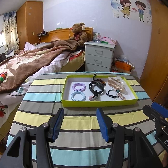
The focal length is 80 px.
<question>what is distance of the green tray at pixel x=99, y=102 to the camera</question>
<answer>24.0 cm</answer>
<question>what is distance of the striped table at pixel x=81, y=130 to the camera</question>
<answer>19.0 cm</answer>
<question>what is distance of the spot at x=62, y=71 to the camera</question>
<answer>82.0 cm</answer>
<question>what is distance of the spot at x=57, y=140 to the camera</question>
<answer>16.0 cm</answer>
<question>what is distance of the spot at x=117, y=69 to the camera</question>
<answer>116.0 cm</answer>
